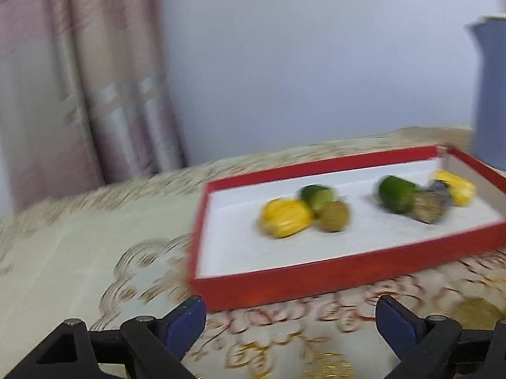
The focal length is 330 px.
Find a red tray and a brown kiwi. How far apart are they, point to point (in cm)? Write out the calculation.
Red tray: at (338, 277), depth ≈ 23.2 cm
Brown kiwi: at (334, 215), depth ≈ 29.8 cm
Offset across the image ≈ 4.5 cm
Depth offset = 29.8 - 23.2 = 6.6 cm
Total distance = √(offset across the image² + depth offset²) = √(4.5² + 6.6²) = 8.0 cm
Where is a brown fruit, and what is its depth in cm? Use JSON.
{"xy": [476, 314], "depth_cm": 16.0}
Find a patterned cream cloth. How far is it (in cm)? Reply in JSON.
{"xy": [75, 263], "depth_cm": 31.3}
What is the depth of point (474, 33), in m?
0.383
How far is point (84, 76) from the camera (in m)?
0.648
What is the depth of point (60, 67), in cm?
58.8
